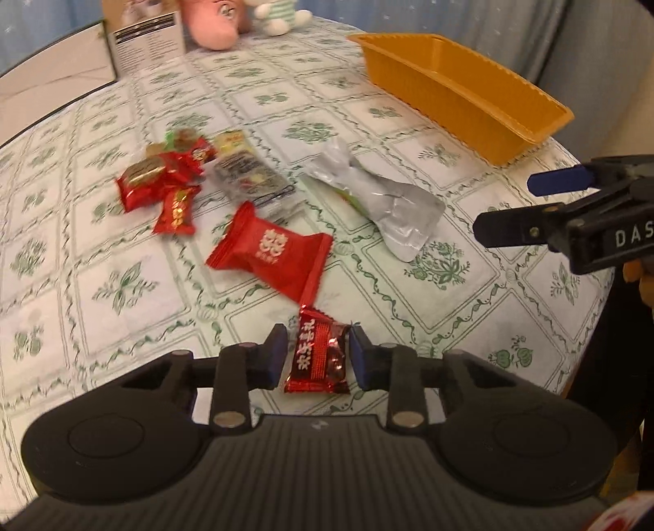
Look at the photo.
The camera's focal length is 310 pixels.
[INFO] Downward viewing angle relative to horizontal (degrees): 58
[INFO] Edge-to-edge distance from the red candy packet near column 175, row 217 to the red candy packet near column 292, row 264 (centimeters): 3.5
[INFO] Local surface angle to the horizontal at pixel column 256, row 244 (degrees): 18
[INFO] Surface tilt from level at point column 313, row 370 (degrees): 11
